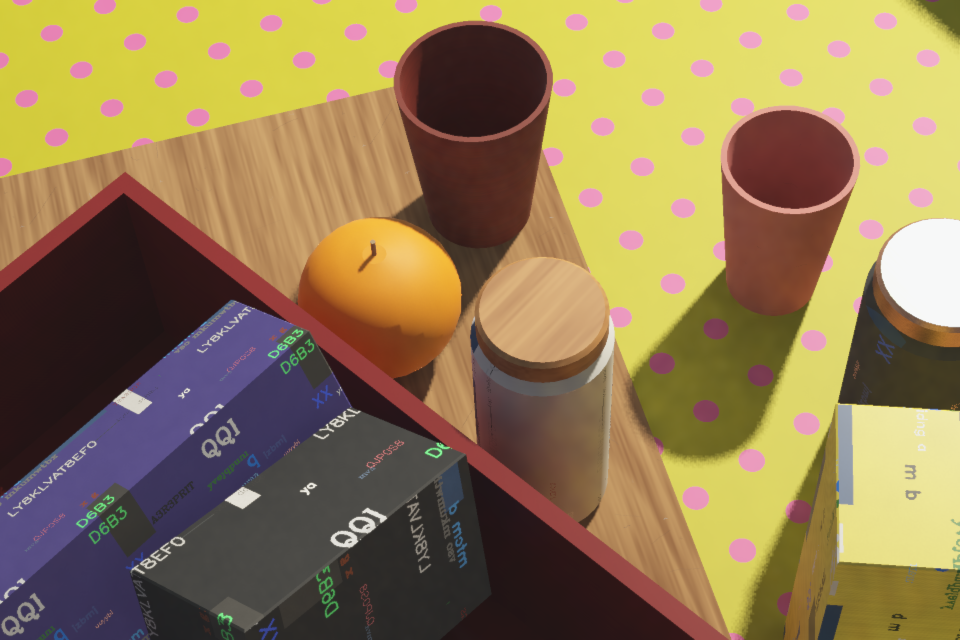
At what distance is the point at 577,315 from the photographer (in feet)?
2.752

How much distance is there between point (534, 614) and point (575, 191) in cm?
26.5

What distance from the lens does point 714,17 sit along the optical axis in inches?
44.65

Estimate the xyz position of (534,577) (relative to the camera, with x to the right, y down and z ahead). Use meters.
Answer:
(0.024, 0.114, 0.868)

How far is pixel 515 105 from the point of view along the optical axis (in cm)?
102.6

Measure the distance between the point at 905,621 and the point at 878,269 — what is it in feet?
0.590

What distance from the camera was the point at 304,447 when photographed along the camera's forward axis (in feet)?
2.604

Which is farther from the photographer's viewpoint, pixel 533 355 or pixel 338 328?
pixel 338 328

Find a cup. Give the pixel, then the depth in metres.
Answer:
[475, 101], 1.034 metres

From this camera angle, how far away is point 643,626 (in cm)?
81.5

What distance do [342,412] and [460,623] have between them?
0.150 meters

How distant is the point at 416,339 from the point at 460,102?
0.490ft

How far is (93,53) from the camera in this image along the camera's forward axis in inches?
44.61

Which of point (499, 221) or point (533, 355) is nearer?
point (533, 355)

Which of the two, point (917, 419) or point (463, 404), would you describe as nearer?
point (917, 419)

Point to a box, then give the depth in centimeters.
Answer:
(328, 546), 73.7 centimeters

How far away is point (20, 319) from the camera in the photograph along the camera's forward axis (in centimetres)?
91.5

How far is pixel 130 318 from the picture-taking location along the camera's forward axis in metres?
0.986

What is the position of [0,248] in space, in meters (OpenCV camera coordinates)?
(-0.258, -0.038, 1.054)
